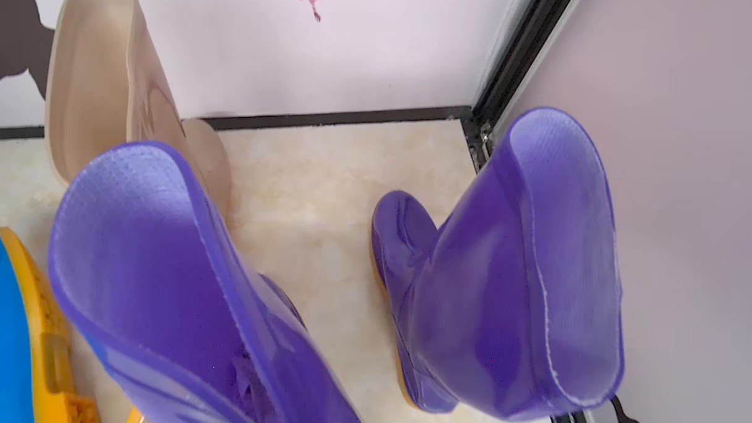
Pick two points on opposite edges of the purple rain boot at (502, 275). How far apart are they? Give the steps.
Actual size ≈ 14.1 cm
Edges: (480, 172), (533, 418)
Size in the image = √((533 - 480)² + (418 - 172)²) = 252 px
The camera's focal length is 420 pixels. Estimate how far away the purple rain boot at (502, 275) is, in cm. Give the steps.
Depth = focal length × actual size / size in the image = 420 × 14.1 / 252 = 23.5 cm
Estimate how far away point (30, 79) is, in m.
0.527
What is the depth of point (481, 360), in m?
0.250
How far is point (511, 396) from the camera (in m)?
0.225
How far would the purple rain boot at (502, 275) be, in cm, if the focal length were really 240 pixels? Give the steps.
Depth = focal length × actual size / size in the image = 240 × 14.1 / 252 = 13.4 cm
